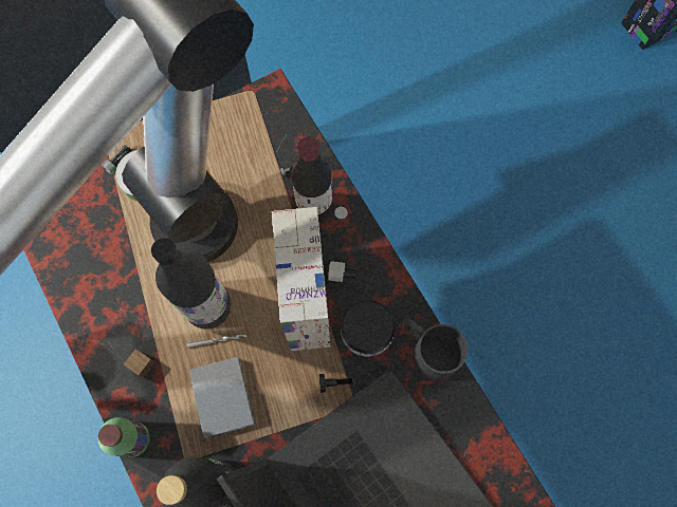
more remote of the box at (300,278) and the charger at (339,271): The charger
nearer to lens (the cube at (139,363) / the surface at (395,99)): The cube at (139,363)
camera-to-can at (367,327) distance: 1.108 meters
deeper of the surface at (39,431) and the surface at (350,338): The surface at (39,431)
